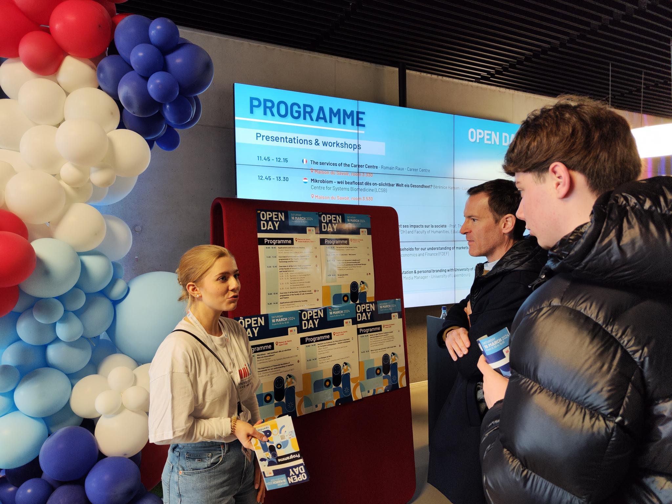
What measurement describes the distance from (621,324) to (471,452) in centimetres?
112

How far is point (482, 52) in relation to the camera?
4645mm

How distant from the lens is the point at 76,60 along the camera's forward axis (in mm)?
2170

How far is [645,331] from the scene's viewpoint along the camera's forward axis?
771mm

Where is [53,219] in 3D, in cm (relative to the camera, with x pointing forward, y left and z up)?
(207, 124, 14)

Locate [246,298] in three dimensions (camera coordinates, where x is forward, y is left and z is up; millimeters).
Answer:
(2393, 456, -236)

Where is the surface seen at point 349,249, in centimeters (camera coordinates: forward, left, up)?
(284, -8, 2)

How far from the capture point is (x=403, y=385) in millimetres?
3055

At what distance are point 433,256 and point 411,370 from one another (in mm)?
1258

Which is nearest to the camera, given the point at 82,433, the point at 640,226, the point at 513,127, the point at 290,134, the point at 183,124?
the point at 640,226

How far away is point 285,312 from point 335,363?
463mm

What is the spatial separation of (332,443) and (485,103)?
14.4 feet

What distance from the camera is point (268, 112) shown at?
400 cm

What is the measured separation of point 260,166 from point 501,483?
3.42 metres

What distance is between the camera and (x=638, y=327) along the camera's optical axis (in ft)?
2.53

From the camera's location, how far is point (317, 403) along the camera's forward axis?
2.62m

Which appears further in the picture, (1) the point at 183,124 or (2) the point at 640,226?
(1) the point at 183,124

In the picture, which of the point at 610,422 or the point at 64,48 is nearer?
the point at 610,422

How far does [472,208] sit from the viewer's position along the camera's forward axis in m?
2.05

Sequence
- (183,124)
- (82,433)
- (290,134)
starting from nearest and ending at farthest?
(82,433) < (183,124) < (290,134)

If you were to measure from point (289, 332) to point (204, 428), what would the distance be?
38.3 inches

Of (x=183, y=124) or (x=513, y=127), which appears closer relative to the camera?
(x=183, y=124)

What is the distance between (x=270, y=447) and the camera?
1680 mm
